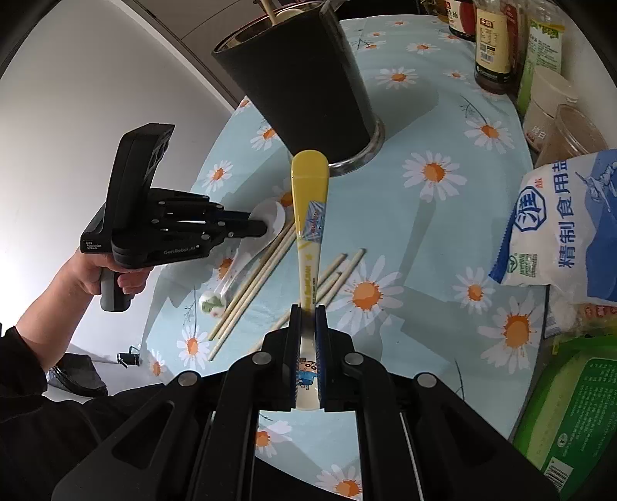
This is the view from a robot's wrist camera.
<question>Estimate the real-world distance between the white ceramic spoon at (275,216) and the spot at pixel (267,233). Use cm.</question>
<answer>2.1 cm</answer>
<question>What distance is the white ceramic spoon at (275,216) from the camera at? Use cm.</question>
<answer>24.9 cm</answer>
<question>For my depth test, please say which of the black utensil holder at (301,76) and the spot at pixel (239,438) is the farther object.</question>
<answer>the black utensil holder at (301,76)</answer>
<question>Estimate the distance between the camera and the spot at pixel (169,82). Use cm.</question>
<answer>101.4 cm</answer>
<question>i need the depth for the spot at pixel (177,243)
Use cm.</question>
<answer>16.8 cm</answer>
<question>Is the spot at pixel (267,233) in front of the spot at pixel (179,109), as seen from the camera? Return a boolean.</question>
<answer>true</answer>
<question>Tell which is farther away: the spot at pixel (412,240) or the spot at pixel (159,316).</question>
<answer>the spot at pixel (159,316)</answer>
